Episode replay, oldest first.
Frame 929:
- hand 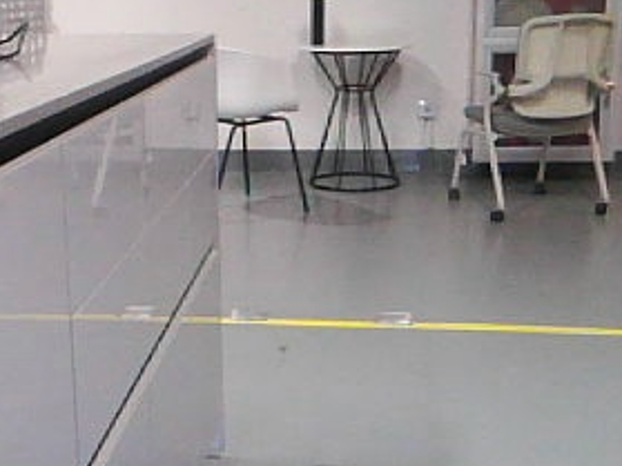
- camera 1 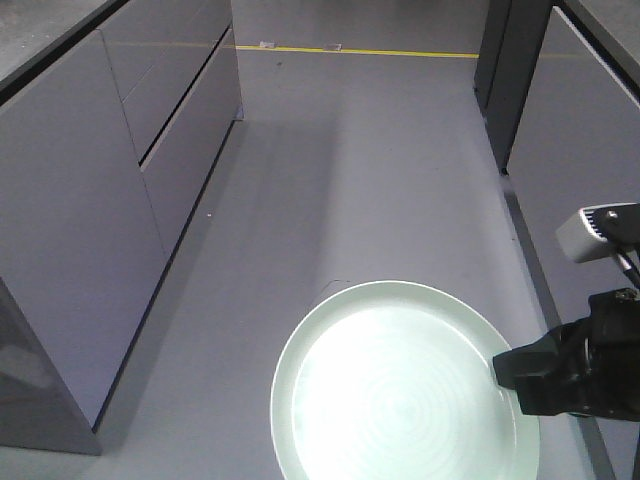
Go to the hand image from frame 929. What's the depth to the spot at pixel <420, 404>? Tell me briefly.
9.2 feet.

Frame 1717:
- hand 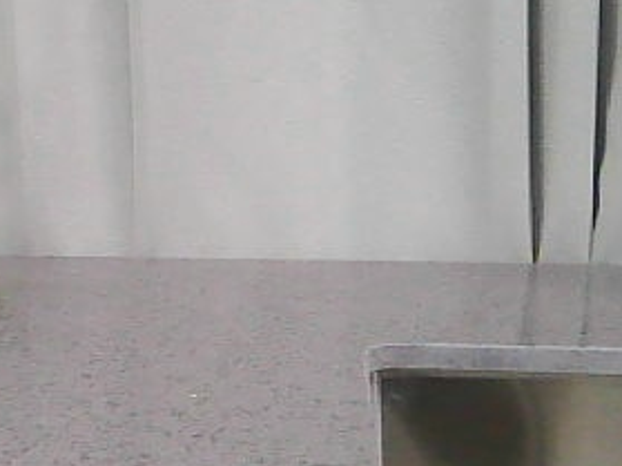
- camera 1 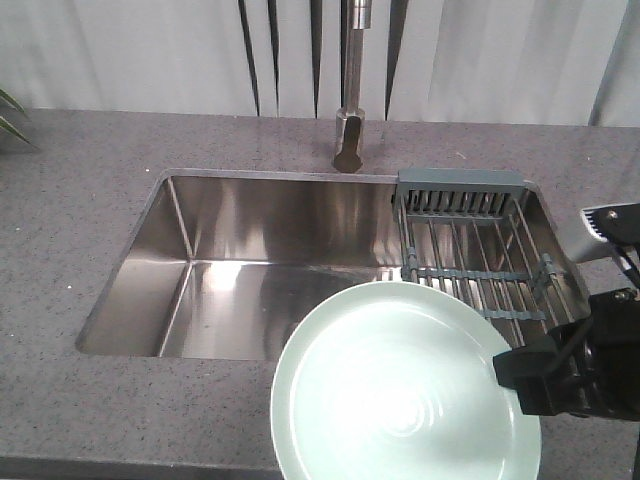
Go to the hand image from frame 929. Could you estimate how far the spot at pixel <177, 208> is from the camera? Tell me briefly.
Estimated at 6.0 feet.

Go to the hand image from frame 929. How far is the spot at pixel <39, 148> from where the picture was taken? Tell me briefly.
Roughly 3.5 feet from the viewpoint.

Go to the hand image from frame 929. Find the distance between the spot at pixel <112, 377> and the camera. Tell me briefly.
Close to 4.5 feet.

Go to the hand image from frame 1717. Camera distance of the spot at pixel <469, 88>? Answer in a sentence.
It's 2.4 feet away.

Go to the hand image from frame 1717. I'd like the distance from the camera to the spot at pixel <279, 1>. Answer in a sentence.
It's roughly 2.4 feet from the lens.

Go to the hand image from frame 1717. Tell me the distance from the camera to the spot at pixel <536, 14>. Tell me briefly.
Close to 2.4 feet.

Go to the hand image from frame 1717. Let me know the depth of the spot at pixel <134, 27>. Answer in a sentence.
It's roughly 2.4 feet from the lens.

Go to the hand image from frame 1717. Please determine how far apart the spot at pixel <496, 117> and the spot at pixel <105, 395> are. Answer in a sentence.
I'd say 1.1 feet.

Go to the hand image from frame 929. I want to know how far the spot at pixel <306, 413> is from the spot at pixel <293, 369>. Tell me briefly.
Roughly 1.1 feet in a straight line.

